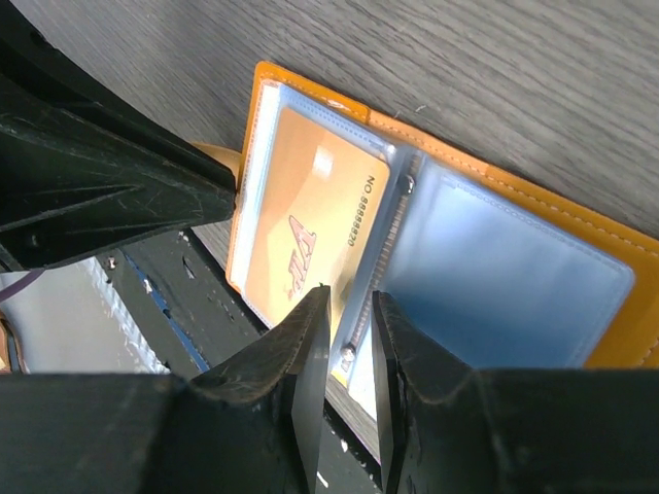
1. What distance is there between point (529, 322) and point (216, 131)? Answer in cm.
16.2 centimeters.
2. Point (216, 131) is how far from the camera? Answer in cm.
21.1 centimeters.
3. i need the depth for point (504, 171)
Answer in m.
0.117 meters.
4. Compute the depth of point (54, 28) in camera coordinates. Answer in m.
0.328 meters.
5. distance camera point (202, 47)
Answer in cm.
20.6 centimeters.
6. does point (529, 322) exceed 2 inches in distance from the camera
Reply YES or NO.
YES.
